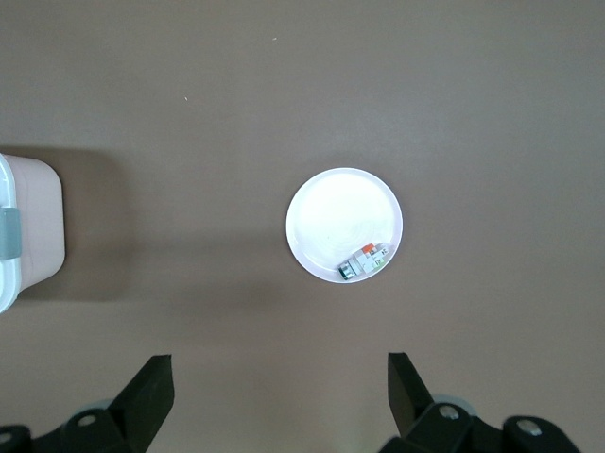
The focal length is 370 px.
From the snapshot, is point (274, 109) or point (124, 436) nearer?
point (124, 436)

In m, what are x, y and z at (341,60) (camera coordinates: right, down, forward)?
(0.057, -0.260, 0.565)

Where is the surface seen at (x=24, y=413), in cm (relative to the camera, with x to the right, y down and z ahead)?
(-50.7, 33.7, 65.6)

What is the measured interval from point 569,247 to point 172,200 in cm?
65.4

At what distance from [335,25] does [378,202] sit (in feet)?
0.925

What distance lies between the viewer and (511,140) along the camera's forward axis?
0.573m

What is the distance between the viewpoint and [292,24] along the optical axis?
1.836ft

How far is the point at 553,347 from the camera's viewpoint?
61.4cm

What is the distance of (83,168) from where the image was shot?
59.7 centimetres

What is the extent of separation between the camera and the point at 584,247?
591 mm

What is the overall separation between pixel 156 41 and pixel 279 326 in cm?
50.1

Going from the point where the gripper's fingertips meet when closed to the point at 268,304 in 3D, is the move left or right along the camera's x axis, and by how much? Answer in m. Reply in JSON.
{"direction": "left", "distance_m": 0.049}

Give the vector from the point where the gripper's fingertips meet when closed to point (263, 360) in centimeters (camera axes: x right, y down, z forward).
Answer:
(-6.1, 17.1, 46.7)

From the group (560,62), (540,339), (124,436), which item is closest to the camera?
(124,436)

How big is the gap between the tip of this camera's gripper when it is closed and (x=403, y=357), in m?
0.055

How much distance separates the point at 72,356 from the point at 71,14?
56.8 centimetres

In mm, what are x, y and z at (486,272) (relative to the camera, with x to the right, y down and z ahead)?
(300, 73, 601)

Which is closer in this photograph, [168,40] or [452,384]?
[168,40]

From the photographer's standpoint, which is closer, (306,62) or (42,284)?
(306,62)

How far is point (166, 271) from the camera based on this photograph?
2.019 ft

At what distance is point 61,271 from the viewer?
0.620 m

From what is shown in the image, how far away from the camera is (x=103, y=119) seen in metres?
0.586

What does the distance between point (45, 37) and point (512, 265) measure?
83.4cm

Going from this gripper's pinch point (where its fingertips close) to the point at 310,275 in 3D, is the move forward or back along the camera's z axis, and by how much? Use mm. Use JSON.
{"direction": "forward", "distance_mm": 446}

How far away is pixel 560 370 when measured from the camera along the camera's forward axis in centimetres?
61.9

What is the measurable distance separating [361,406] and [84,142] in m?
0.645

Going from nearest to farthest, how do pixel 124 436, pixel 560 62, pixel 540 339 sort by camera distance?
pixel 124 436 → pixel 560 62 → pixel 540 339
